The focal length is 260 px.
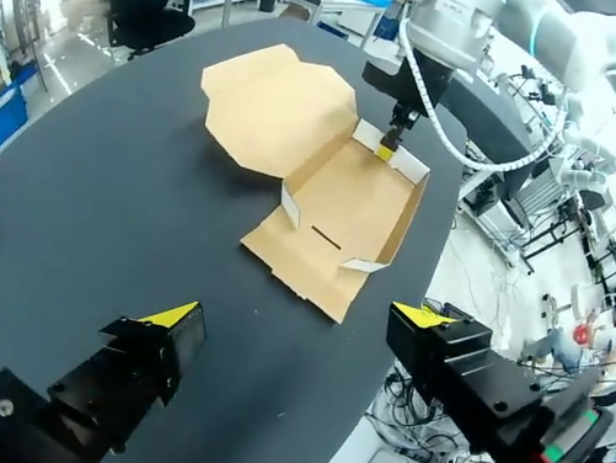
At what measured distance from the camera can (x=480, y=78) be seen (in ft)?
3.695

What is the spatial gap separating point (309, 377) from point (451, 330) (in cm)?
20.9

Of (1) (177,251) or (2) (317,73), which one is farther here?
(2) (317,73)

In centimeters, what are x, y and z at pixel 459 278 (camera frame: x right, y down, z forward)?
(91.3, 29.4, 135.5)

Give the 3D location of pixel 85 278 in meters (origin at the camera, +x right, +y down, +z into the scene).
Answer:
(-0.243, 0.057, 0.203)

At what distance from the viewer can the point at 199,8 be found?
186.0 centimetres

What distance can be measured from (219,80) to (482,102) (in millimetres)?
1135

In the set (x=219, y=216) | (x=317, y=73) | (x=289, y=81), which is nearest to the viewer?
(x=219, y=216)

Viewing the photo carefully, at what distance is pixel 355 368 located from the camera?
10.14 inches

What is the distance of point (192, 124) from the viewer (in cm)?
33.3

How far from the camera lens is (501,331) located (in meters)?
1.296

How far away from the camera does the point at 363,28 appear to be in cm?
258.2

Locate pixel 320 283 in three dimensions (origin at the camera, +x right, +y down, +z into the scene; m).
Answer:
(0.014, 0.059, 0.290)

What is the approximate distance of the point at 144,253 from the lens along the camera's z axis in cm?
24.1

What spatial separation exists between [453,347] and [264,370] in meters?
0.212

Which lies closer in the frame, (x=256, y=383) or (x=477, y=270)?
(x=256, y=383)

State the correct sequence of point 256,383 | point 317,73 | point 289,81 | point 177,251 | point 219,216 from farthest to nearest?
point 317,73, point 289,81, point 219,216, point 177,251, point 256,383

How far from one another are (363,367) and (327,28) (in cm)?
244.2

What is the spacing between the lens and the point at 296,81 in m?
0.340

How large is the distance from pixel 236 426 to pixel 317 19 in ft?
5.273

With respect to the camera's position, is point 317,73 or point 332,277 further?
point 317,73

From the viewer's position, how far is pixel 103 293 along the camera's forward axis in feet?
0.676

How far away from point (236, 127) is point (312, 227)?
15.1 cm
